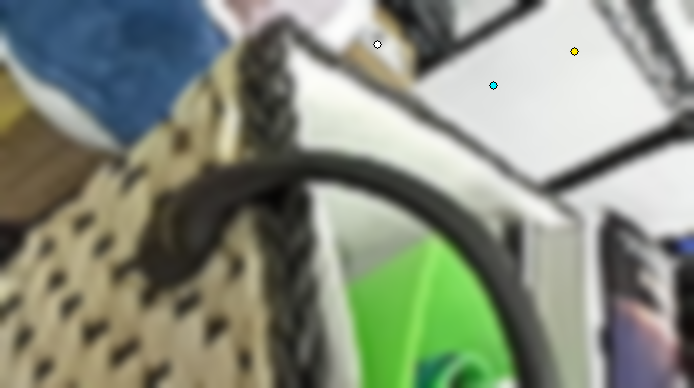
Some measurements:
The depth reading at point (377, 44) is 79 cm.
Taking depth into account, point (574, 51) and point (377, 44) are 53 cm apart.
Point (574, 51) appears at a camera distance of 113 cm.
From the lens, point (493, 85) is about 122 cm away.
